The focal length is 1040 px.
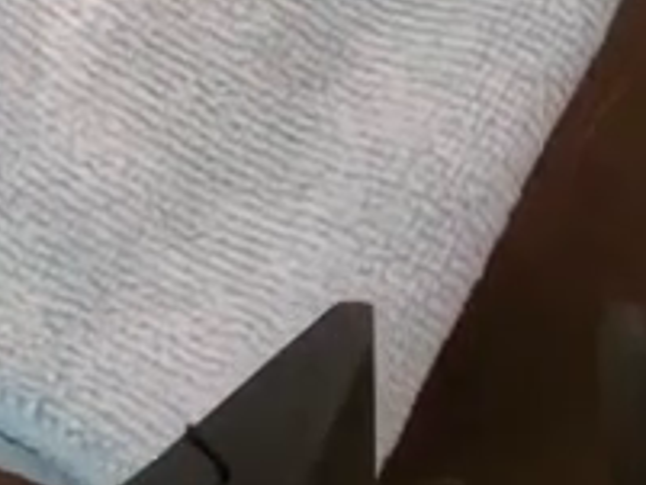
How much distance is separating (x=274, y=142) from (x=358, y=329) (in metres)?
0.053

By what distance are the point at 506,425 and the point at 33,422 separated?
6.6 cm

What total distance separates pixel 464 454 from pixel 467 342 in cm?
1.6

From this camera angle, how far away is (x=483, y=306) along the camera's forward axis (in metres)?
0.152

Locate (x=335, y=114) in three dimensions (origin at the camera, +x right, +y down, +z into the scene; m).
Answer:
(0.002, -0.018, 0.146)

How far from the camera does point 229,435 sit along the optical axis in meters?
0.075

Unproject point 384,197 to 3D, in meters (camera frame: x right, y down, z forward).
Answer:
(0.009, -0.006, 0.143)

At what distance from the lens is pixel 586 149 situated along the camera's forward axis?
0.153 m

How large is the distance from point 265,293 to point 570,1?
0.060 m

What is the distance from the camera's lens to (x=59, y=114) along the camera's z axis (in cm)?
14.4

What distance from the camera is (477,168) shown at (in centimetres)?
14.3

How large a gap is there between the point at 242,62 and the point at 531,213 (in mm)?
48

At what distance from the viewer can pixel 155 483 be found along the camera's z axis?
0.225 feet

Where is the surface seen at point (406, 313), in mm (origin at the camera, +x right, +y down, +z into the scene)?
(12, 10, 143)

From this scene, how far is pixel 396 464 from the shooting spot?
0.497ft

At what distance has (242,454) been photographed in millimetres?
72

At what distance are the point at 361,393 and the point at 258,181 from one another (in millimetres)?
63

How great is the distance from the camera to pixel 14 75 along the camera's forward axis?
145mm
